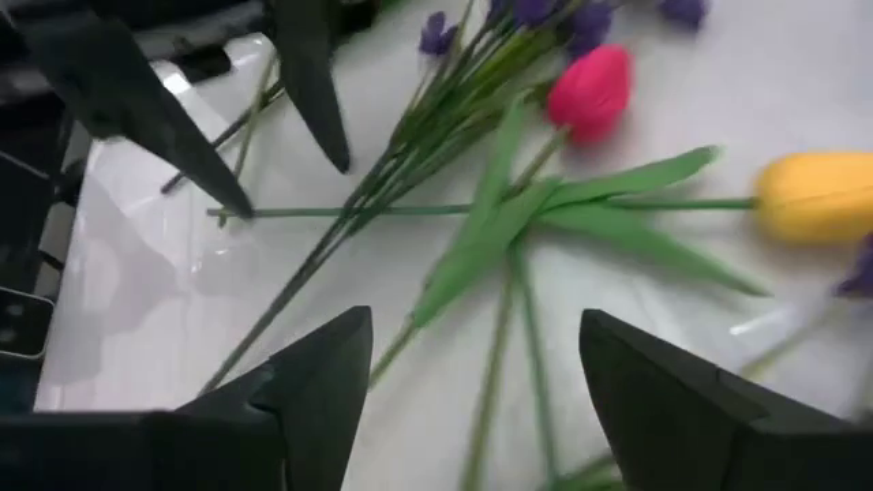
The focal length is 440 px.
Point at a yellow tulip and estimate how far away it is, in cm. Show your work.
Position in the image: (813, 186)
Endpoints: (814, 153), (814, 243)
Apparent size = 243 − 153 = 90 px
True size ≈ 3.3 cm
Depth = focal length × true size / apparent size = 440 × 3.3 / 90 = 16.1 cm
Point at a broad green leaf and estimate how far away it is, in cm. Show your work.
Position in the image: (662, 172)
Endpoints: (548, 204), (713, 158)
Apparent size = √((713 − 548)² + (204 − 158)²) = 171 px
True size ≈ 7.1 cm
Depth = focal length × true size / apparent size = 440 × 7.1 / 171 = 18.3 cm
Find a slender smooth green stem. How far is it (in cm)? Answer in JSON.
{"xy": [480, 423], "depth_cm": 18.1}
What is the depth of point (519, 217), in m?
0.199
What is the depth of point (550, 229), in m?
0.209
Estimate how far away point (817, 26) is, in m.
0.208
